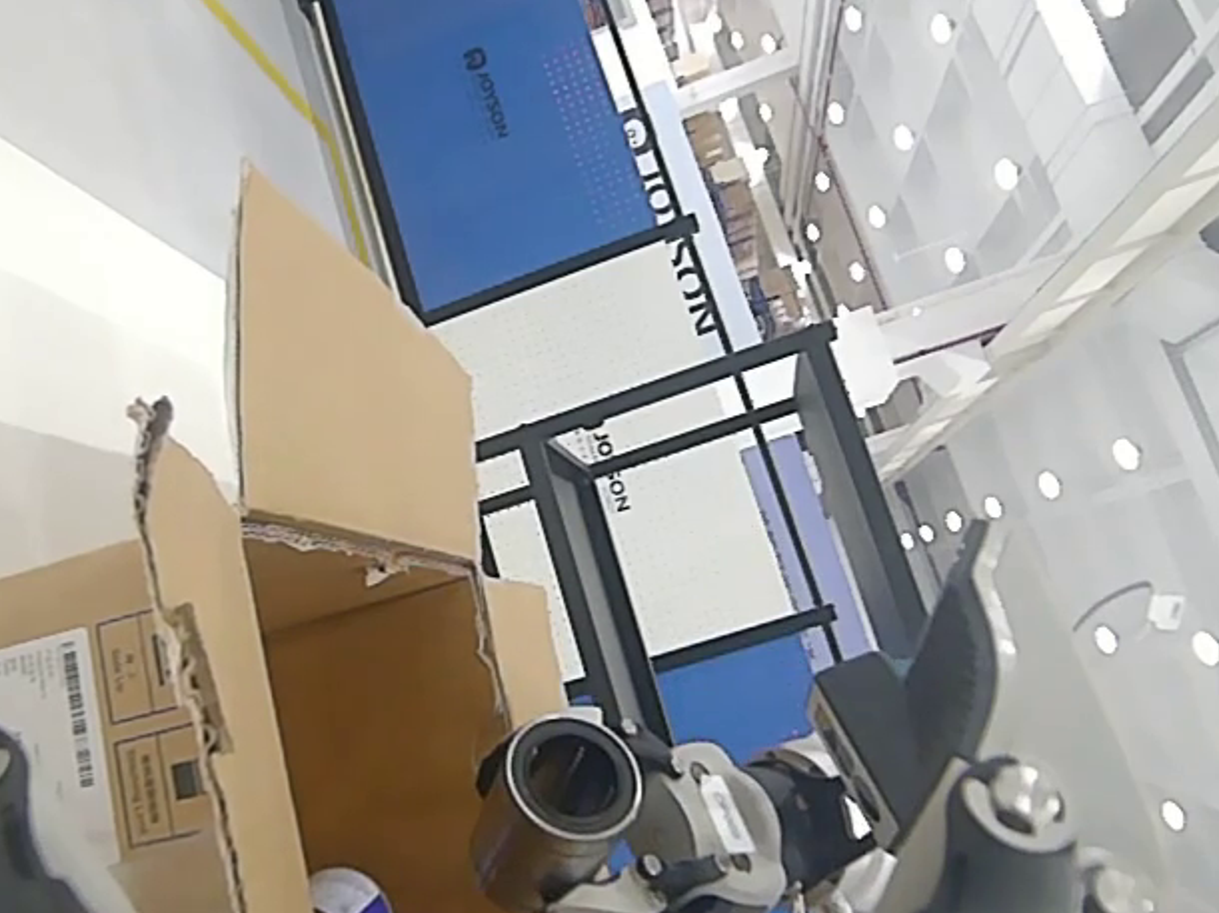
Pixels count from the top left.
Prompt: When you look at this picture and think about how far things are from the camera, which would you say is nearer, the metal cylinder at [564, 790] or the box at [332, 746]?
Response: metal cylinder

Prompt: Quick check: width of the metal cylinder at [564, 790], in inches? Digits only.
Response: 1.9

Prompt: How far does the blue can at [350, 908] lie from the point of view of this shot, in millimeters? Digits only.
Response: 482

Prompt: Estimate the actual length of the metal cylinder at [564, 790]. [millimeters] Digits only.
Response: 75

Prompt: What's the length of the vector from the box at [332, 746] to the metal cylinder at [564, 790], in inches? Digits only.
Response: 8.5

